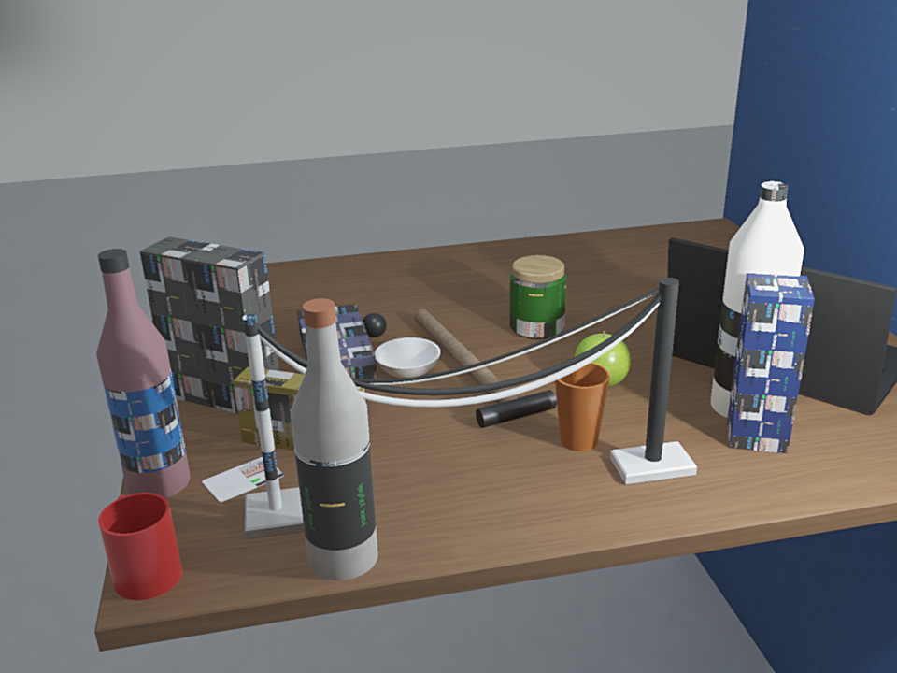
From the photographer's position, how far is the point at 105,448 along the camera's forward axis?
2769mm

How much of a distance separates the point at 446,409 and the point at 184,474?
357 mm

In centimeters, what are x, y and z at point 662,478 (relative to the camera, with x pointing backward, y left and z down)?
(-110.7, -25.8, 17.1)

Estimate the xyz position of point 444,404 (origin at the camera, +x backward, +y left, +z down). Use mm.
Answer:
(-1032, 5, 76)

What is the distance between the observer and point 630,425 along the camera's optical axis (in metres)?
1.218

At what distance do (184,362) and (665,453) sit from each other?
0.657 meters

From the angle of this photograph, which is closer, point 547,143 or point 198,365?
point 198,365

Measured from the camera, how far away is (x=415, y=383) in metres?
1.333

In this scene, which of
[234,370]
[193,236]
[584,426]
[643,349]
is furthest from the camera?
[193,236]

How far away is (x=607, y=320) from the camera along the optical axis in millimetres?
1504

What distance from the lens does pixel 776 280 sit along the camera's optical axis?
110.2cm

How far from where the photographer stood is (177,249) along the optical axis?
3.996 feet

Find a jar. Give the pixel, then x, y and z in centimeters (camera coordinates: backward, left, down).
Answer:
[537,296], at (-141.0, -13.7, -6.1)

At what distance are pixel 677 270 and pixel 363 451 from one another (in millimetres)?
603

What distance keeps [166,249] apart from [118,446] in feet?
0.928

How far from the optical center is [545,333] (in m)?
1.439

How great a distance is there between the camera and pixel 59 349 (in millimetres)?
3363

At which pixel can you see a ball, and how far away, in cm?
(375, 324), 144.4 cm

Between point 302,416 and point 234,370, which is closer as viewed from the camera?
point 302,416
